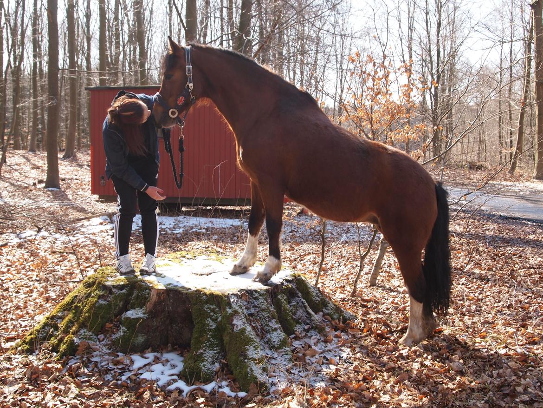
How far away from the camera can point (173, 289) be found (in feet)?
12.3

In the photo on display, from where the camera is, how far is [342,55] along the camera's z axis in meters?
7.39

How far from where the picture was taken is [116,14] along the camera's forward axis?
90.0 feet

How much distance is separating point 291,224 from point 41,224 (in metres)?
6.72

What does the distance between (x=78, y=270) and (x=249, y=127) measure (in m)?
4.59

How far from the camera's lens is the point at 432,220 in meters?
3.82

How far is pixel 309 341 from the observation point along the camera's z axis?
3969 mm

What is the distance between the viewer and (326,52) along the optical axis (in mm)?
11945

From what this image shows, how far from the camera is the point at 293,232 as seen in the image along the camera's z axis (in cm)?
1060

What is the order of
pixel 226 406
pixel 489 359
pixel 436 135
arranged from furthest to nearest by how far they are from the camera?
pixel 436 135 → pixel 489 359 → pixel 226 406

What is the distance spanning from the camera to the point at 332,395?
3078mm

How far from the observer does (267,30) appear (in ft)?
41.2

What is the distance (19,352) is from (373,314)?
3.88 metres

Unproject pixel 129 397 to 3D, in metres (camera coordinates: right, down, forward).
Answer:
(-1.14, 1.55, 3.07)

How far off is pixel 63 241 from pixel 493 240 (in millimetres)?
9803

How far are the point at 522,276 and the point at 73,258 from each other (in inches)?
320

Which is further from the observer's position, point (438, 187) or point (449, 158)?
point (449, 158)

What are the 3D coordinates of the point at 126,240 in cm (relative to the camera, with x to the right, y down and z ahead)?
(-163, 42, 431)

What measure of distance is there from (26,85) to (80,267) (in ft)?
149

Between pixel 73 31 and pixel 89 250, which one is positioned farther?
pixel 73 31

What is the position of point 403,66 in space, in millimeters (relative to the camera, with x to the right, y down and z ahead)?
(2024, -2117, 5883)

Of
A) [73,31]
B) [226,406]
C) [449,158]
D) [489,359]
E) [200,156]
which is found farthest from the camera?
[73,31]
